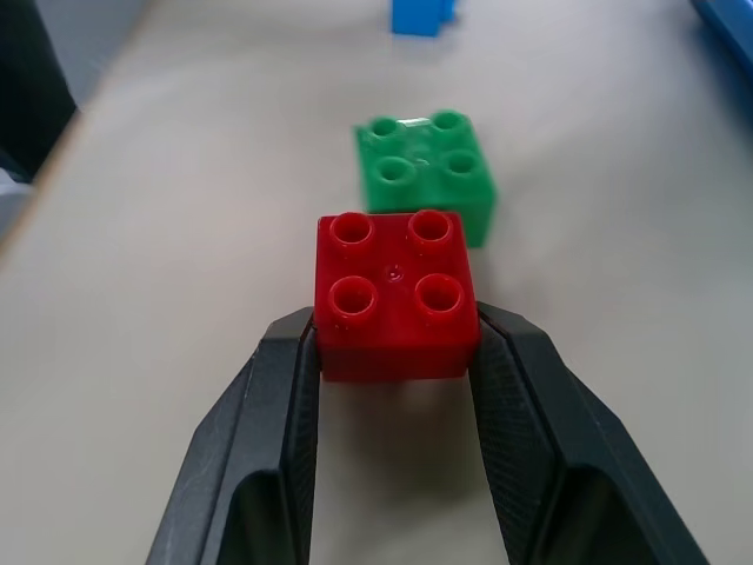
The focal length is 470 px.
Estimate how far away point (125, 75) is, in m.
0.184
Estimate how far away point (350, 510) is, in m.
0.091
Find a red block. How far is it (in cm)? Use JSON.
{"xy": [394, 296], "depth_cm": 8.7}
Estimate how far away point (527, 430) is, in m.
0.063
